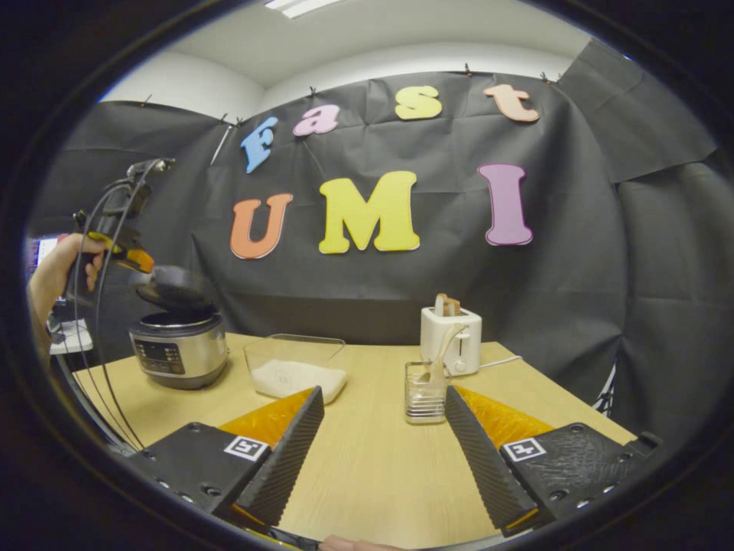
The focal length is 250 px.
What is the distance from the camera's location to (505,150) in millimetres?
667

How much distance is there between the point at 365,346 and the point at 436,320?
0.37 m

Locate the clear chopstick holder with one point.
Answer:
(425, 394)

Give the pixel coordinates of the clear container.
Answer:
[296,367]

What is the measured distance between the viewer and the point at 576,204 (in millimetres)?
583

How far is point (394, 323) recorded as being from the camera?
0.81 metres

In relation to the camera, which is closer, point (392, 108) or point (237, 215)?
point (392, 108)

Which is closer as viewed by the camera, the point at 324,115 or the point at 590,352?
the point at 590,352

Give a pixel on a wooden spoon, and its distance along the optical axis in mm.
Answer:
(442, 353), 416 mm

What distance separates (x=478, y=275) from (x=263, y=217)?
84.9 cm

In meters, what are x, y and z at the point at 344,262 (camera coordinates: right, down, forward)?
(-0.076, -0.050, 0.852)

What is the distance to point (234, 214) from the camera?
1.01 meters

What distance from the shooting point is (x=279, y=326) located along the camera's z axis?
3.052ft

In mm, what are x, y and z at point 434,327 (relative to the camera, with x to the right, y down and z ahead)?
(149, 128, 526)

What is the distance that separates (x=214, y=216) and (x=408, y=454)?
127.2 cm

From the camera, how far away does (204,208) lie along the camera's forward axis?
1053 mm

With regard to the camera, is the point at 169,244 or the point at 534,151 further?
the point at 169,244

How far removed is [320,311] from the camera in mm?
873

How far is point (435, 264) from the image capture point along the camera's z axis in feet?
2.46

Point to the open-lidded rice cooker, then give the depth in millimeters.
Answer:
(179, 348), 399 millimeters

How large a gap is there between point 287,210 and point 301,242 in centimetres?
17.5
